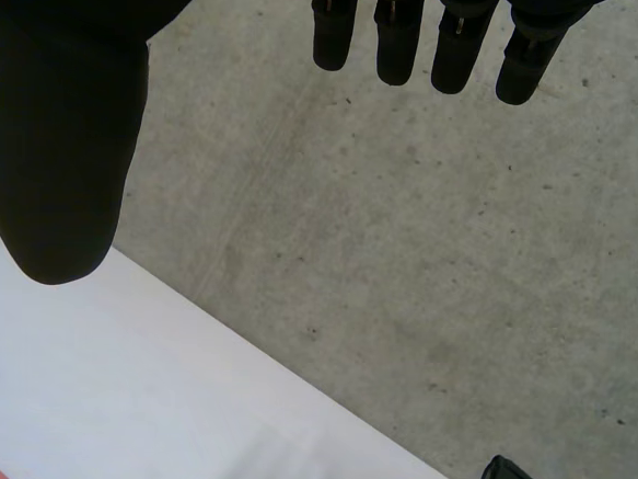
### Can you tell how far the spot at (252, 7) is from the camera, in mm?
Along the camera's viewing axis, the spot at (252, 7) is 723 millimeters out.

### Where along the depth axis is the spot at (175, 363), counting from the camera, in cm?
The spot at (175, 363) has a depth from the camera of 54.9 centimeters.

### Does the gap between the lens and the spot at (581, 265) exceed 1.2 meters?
no

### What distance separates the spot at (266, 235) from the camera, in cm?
Relative to the camera, the spot at (266, 235) sits at a depth of 72.3 centimeters.

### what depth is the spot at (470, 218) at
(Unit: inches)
The spot at (470, 218) appears at a camera distance of 25.3 inches.

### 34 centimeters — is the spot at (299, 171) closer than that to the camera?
no

